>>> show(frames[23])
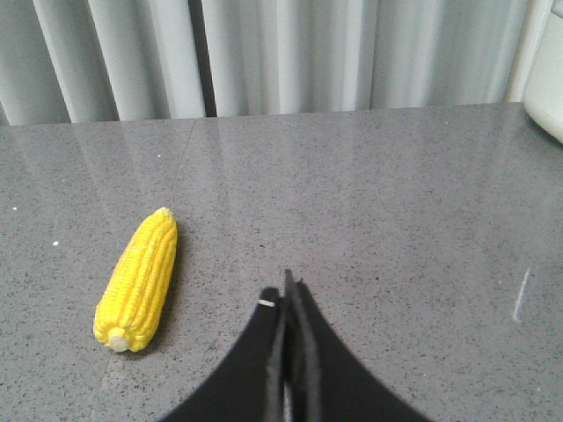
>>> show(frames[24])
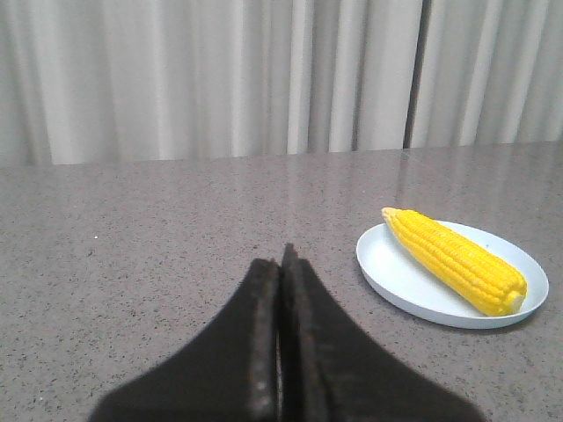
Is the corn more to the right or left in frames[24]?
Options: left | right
right
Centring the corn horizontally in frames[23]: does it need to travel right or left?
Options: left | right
right
